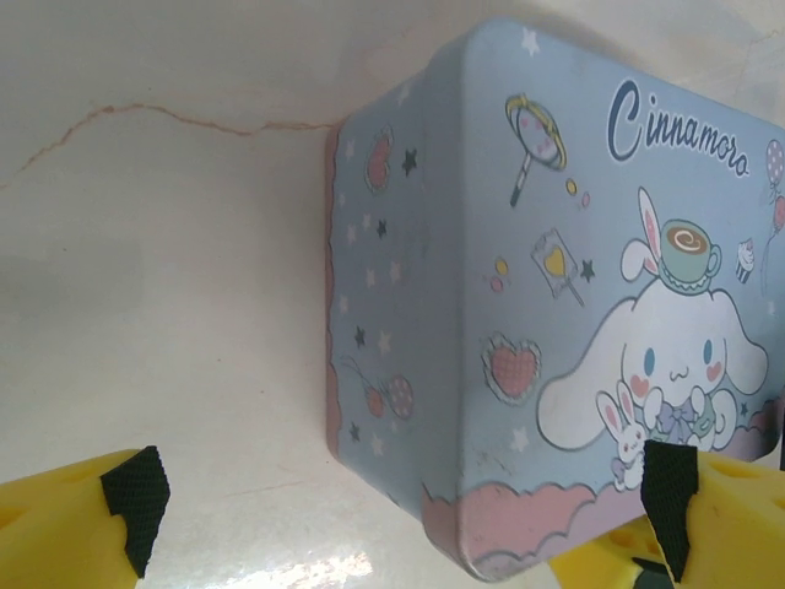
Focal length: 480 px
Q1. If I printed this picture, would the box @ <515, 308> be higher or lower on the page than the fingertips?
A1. higher

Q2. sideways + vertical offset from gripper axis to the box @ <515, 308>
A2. 1.0 in right and 0.9 in up

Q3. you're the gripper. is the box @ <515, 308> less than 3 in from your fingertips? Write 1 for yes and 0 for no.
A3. 1

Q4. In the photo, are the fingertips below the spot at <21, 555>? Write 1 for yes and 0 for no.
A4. 0

